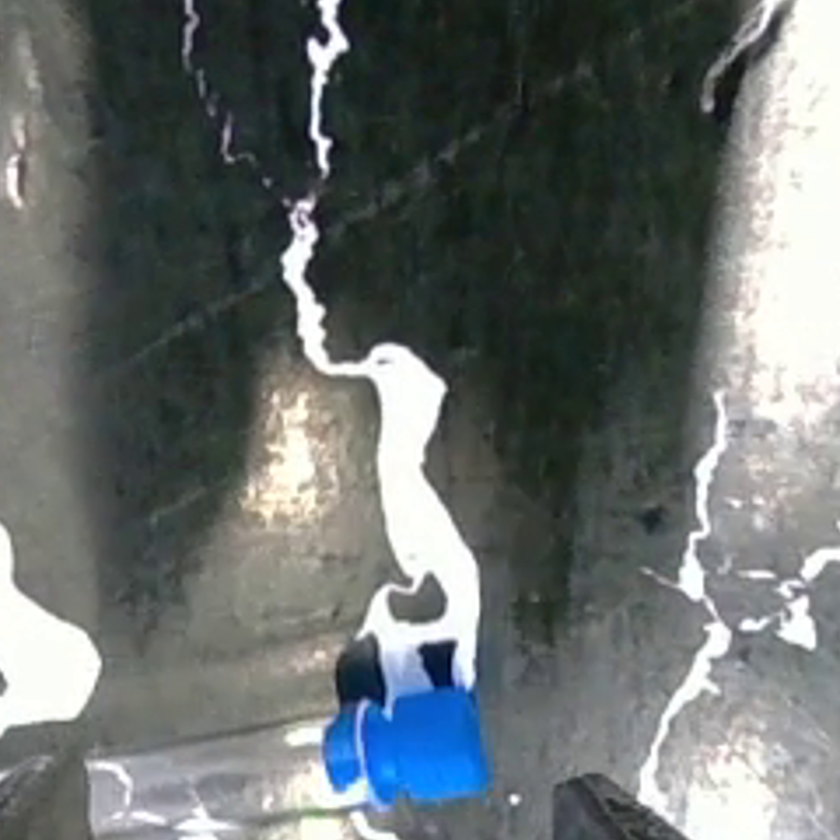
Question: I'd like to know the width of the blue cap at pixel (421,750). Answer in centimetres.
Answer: Something like 1.1 cm.

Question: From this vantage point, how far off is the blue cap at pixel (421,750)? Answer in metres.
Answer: About 0.150 m.

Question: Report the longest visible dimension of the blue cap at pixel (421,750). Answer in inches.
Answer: around 0.7 in

